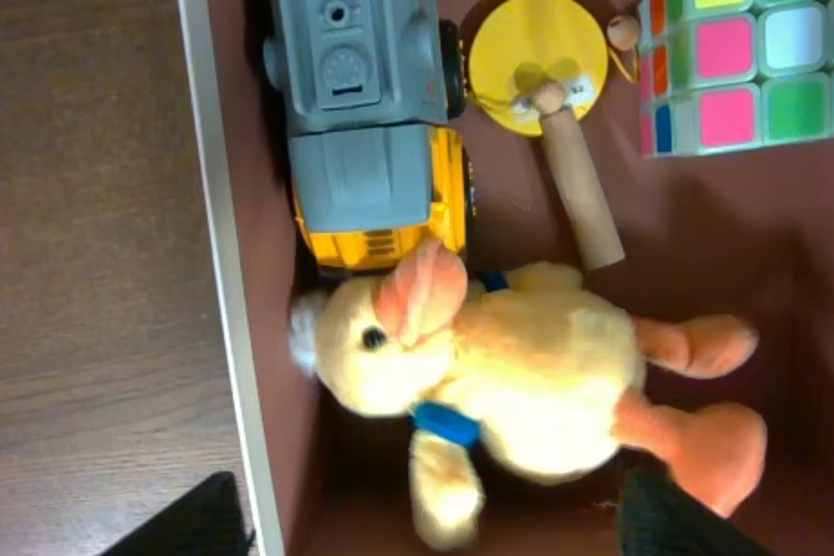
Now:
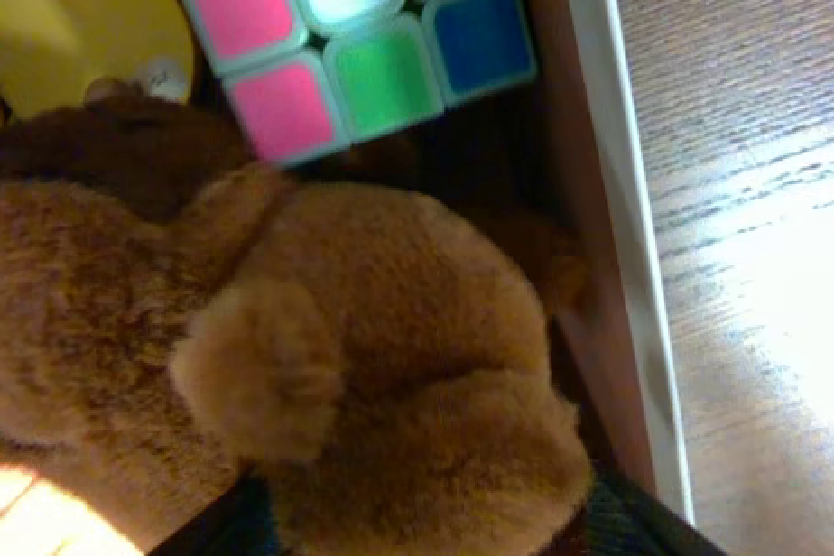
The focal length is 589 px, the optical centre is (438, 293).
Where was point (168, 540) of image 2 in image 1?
on the gripper
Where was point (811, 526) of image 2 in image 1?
out of view
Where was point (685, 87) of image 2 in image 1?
out of view
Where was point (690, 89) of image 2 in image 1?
out of view
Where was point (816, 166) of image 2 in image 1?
out of view
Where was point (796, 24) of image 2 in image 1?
out of view
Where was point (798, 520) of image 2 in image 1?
out of view
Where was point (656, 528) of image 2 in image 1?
on the gripper
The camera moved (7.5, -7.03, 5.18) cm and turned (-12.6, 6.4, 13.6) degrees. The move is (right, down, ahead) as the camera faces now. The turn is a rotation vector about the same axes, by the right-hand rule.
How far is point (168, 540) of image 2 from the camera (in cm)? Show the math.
Same point in image 1: it moves with the camera, so can't triangulate
Depth by eye ≈ 7.0 cm
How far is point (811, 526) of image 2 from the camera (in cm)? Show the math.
Same point in image 1: out of view, so can't triangulate
Depth by eye ≈ 24.4 cm
